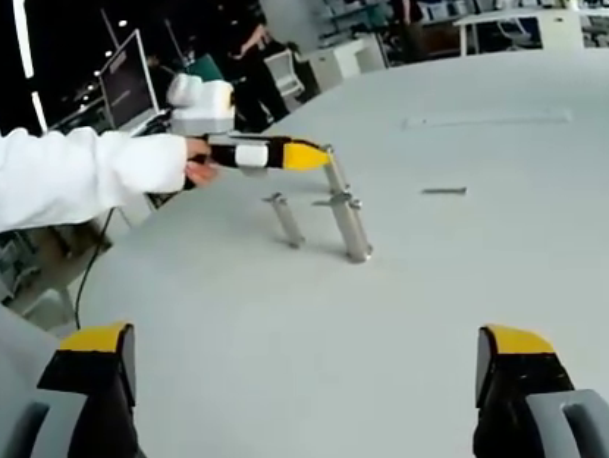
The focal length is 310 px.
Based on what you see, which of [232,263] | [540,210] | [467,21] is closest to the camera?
[540,210]

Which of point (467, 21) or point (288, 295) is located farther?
point (467, 21)

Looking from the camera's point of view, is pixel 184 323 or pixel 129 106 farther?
pixel 129 106

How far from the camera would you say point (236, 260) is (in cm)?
35.8

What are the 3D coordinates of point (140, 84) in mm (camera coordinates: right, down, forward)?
(-441, -377, 681)

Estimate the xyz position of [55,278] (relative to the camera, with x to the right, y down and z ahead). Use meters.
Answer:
(-2.711, 0.642, 2.580)

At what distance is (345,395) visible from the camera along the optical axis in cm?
18.2

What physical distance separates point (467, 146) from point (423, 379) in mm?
324

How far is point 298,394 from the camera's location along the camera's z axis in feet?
0.639

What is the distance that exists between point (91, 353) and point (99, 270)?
0.508 metres

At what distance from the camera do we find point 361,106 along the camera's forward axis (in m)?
0.701

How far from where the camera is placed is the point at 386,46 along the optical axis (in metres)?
3.811

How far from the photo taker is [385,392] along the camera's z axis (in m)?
0.174

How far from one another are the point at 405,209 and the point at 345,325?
5.91 inches

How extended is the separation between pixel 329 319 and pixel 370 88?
0.770m

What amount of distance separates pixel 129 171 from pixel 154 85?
0.518 m

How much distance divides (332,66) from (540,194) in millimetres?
3604

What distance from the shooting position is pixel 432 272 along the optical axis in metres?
0.240

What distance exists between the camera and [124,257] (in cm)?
48.5

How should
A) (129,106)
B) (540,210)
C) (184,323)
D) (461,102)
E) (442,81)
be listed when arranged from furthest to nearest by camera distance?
(129,106) → (442,81) → (461,102) → (184,323) → (540,210)

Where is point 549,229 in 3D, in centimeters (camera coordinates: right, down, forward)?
(21.4, 0.8, 21.0)

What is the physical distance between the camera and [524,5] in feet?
9.655

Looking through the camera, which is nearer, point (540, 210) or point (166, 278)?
point (540, 210)
